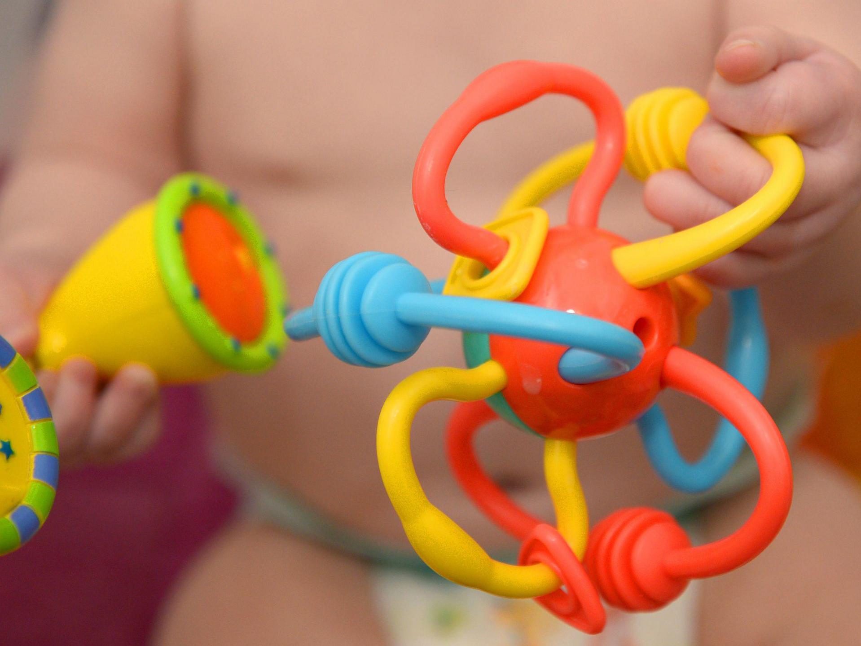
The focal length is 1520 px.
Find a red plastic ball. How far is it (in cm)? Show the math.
Pixel: (597, 298)
Edge pixels: (568, 438), (604, 231)
Span in the image = √((604 - 568)² + (438 - 231)²) = 210 px
Physical span ≈ 4.7 cm
Distance from the camera = focal length × physical span / span in the image = 1520 × 4.7 / 210 = 34.0 cm
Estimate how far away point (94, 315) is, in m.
0.433
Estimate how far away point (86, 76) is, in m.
0.513
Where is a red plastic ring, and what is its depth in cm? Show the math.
Pixel: (494, 105)
Edge pixels: (416, 210), (609, 89)
Span in the image = √((609 - 416)² + (210 - 89)²) = 228 px
Physical span ≈ 5.2 cm
Distance from the camera = focal length × physical span / span in the image = 1520 × 5.2 / 228 = 34.7 cm
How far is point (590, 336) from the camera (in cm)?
32.0
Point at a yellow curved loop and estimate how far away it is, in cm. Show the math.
Pixel: (663, 152)
Edge pixels: (525, 177), (796, 193)
Span in the image = √((796 - 525)² + (193 - 177)²) = 271 px
Physical span ≈ 6.5 cm
Distance from the camera = focal length × physical span / span in the image = 1520 × 6.5 / 271 = 36.5 cm
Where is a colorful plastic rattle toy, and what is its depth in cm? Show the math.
Pixel: (566, 351)
Edge pixels: (529, 61), (594, 631)
Span in the image = √((594 - 529)² + (631 - 61)²) = 574 px
Physical span ≈ 12.9 cm
Distance from the camera = focal length × physical span / span in the image = 1520 × 12.9 / 574 = 34.2 cm
